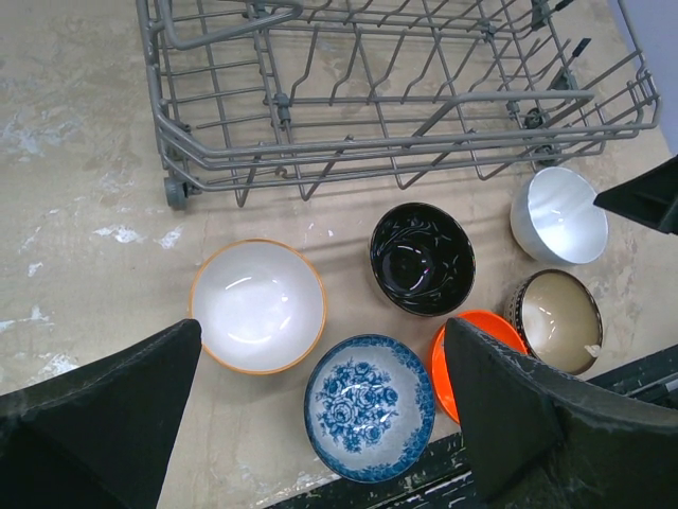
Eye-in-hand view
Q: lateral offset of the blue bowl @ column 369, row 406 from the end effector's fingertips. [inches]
Right by 1.3 in
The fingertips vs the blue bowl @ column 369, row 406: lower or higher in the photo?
Higher
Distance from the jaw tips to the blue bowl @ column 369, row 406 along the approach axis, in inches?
3.1 in
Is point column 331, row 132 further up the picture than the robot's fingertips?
Yes
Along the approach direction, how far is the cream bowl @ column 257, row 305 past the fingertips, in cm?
13.9 cm
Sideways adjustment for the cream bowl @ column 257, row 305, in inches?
Left by 2.7 in
